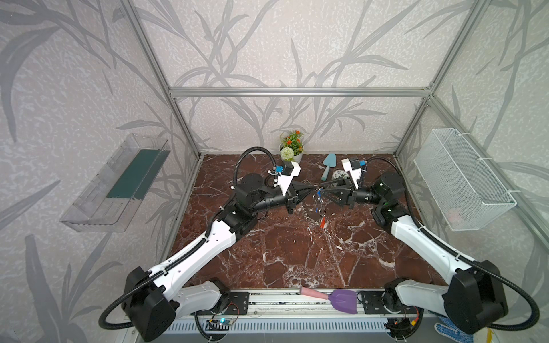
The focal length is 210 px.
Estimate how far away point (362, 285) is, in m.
0.793
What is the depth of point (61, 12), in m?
0.531
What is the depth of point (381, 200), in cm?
60.2
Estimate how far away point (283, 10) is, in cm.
75.6
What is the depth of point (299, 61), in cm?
89.0
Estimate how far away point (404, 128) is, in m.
1.159
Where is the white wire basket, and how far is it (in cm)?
(465, 198), 79.0 cm
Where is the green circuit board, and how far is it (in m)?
(218, 321), 0.718 m
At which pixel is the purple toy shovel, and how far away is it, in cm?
(344, 301), 75.2 cm
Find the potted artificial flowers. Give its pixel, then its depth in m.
(291, 148), 1.051 m
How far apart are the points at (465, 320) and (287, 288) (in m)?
0.537
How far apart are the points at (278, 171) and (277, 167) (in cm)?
1.9
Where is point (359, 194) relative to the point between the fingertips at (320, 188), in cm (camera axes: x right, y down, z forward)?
11.2, 1.6, -3.3
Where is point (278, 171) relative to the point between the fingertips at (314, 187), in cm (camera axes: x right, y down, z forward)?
-10.5, -4.7, -7.5
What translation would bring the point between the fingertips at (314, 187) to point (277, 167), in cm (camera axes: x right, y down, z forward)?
-10.7, -5.8, -9.0
